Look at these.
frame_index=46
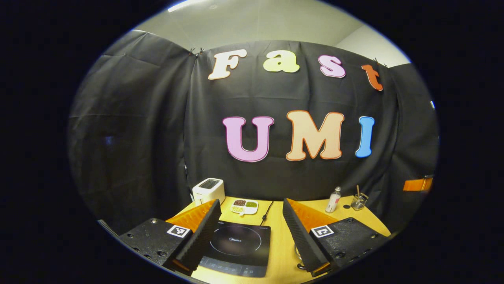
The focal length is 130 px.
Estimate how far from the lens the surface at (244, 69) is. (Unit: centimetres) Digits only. 76.6
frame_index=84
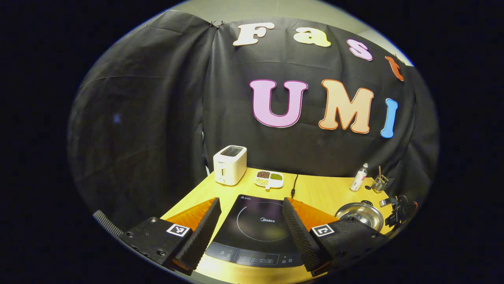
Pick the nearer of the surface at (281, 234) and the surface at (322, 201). surface at (281, 234)
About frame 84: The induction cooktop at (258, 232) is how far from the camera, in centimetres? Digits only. 28.0
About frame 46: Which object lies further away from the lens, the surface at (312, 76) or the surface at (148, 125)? surface at (312, 76)
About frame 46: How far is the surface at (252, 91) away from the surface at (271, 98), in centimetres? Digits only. 13.6
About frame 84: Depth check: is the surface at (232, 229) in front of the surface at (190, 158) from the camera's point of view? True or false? True.
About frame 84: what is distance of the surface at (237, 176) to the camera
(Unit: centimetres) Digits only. 60.8
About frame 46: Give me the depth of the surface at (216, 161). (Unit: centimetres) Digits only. 83.4
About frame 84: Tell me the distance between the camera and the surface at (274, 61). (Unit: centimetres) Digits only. 60.6
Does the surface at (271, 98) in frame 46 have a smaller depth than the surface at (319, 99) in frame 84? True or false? False.
